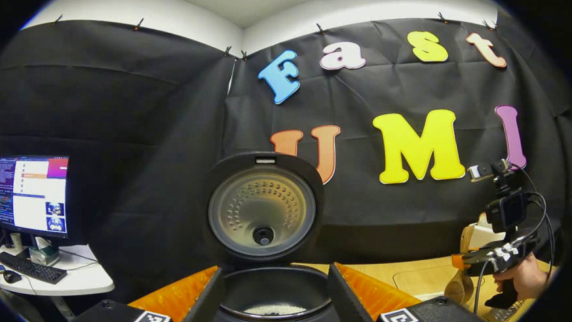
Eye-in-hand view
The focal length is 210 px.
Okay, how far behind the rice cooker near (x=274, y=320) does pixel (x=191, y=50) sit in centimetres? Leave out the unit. 77.8
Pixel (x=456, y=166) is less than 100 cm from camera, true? Yes.
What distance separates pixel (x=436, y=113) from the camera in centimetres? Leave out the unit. 61.8
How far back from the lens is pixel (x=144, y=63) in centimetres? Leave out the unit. 72.8
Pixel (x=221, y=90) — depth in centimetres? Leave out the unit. 111.4
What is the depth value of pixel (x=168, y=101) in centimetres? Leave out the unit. 84.9
